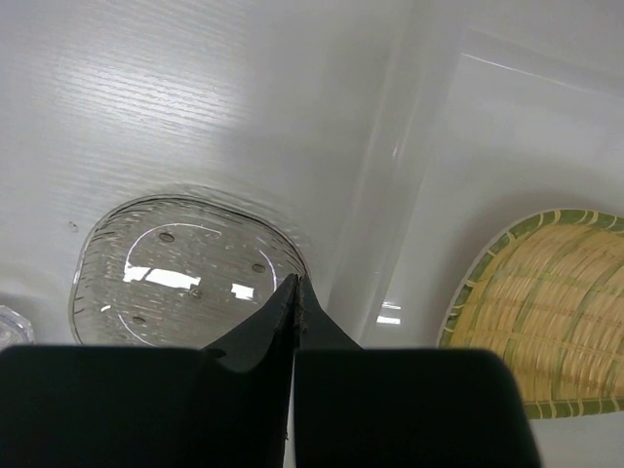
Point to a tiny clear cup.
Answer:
(8, 327)

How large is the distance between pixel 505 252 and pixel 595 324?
122mm

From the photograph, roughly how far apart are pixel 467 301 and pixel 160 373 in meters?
0.261

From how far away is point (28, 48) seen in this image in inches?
7.83

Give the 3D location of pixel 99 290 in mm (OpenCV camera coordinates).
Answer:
(-141, 35, 252)

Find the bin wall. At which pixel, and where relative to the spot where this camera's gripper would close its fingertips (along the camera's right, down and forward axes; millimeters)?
(409, 195), offset (72, -45, 107)

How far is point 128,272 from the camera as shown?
9.86 inches

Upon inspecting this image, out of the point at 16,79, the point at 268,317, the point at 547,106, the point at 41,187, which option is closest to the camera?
the point at 268,317

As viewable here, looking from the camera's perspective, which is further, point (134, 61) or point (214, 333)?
point (214, 333)

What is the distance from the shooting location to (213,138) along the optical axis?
0.227 metres

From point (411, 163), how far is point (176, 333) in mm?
200

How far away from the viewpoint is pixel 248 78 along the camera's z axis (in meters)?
0.218

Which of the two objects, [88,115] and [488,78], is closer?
[88,115]

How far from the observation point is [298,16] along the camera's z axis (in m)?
0.210

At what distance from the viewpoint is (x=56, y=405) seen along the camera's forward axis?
0.031 meters

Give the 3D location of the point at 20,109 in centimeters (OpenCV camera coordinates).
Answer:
(-16.0, -7.0, 20.8)

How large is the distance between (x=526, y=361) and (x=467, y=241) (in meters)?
0.114

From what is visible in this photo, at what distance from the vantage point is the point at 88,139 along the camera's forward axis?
21.8cm

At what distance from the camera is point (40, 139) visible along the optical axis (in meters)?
0.215
